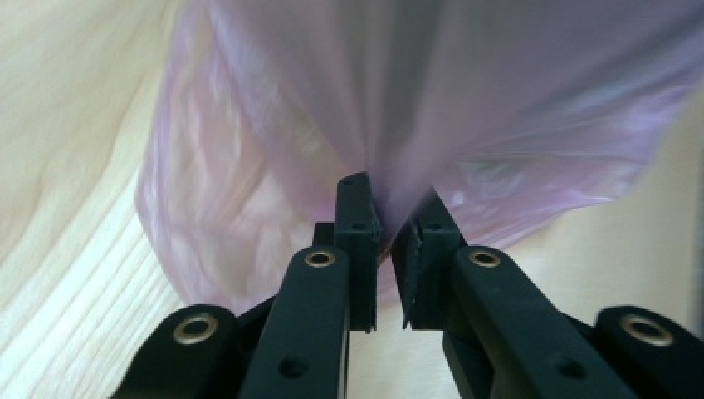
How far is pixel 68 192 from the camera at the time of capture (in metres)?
0.151

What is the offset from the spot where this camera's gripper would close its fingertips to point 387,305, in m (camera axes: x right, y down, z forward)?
(0.003, 0.035, 0.015)

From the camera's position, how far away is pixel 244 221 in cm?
15.1

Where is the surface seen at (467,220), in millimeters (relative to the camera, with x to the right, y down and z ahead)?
(49, 9, 154)

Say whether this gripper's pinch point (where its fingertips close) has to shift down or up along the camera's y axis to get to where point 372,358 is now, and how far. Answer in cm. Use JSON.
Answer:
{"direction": "down", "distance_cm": 5.5}

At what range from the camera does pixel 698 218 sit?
0.168 metres

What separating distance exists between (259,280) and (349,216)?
0.064 meters

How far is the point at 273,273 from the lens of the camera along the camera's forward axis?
13.7 centimetres

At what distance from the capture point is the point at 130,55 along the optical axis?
188mm

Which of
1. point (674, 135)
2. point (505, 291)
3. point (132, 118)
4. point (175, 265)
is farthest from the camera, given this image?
point (674, 135)

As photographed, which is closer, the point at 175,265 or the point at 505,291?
the point at 505,291

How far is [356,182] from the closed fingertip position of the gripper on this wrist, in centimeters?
1.2

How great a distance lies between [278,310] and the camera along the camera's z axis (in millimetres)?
61

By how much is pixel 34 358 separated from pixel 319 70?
6.21 inches

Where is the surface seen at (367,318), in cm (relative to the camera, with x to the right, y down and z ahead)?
(0.4, 2.8, 8.5)

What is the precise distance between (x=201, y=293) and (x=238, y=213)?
0.122 feet

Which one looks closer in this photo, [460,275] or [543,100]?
[460,275]

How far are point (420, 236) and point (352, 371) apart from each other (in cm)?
7.0

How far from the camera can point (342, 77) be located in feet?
0.556

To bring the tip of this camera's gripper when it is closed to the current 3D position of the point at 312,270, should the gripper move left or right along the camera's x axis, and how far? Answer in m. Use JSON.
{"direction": "left", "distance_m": 0.018}

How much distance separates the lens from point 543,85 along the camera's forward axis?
180 mm

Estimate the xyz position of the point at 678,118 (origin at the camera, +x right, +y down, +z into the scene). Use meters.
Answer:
(0.178, -0.044, 0.195)

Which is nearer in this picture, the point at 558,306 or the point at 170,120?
the point at 558,306

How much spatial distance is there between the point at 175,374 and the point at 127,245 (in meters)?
0.115

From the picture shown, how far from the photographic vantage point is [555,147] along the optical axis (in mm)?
175

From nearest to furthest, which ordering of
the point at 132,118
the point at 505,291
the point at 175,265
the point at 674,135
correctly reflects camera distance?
the point at 505,291
the point at 175,265
the point at 132,118
the point at 674,135

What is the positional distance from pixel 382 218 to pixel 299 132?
0.282 feet
